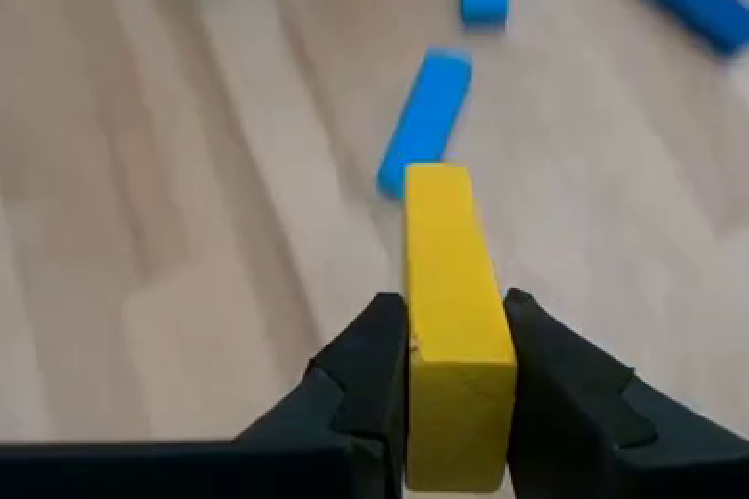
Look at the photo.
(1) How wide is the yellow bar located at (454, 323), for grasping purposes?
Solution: 1.4 cm.
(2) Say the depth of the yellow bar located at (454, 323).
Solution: 8.8 cm.
